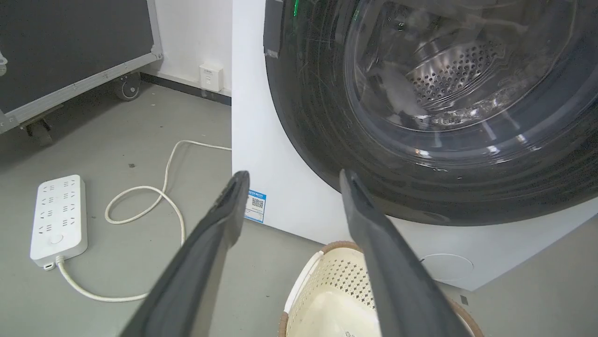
Operator: Can I get the width of the small white wall socket?
Robot: 10.9 cm
Operator: What's the distance to the dark skirting strip from the camera position?
Robot: 108.1 cm
